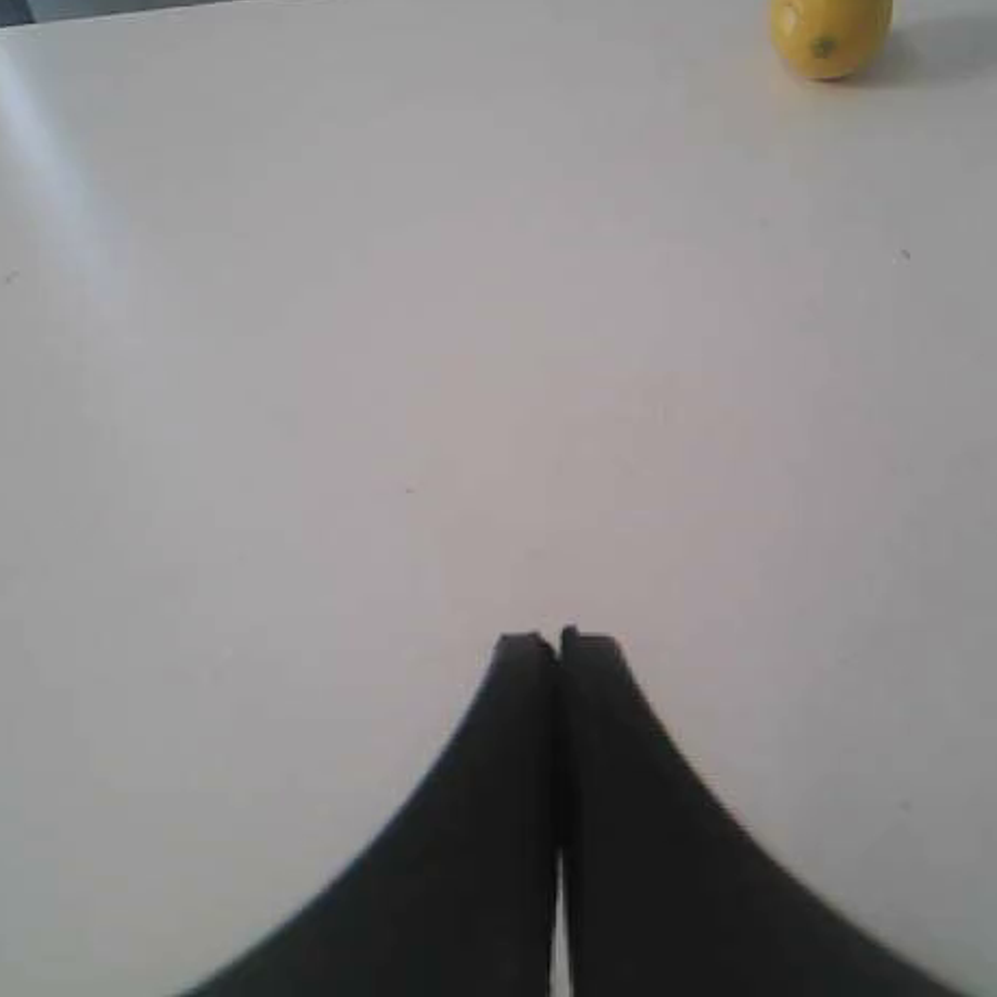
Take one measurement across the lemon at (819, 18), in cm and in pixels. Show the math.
Actual span ~ 5.3 cm
Opposite edges: (770, 18), (891, 18)
Span in the image = 891 - 770 = 121 px
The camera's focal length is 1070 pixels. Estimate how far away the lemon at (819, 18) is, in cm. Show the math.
Distance from the camera = focal length * actual span / span in the image = 1070 * 5.3 / 121 = 46.9 cm
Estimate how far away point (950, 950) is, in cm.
21.4
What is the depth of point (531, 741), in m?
0.091
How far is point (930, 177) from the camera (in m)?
0.444
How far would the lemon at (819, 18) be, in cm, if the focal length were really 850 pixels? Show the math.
Distance from the camera = focal length * actual span / span in the image = 850 * 5.3 / 121 = 37.2 cm
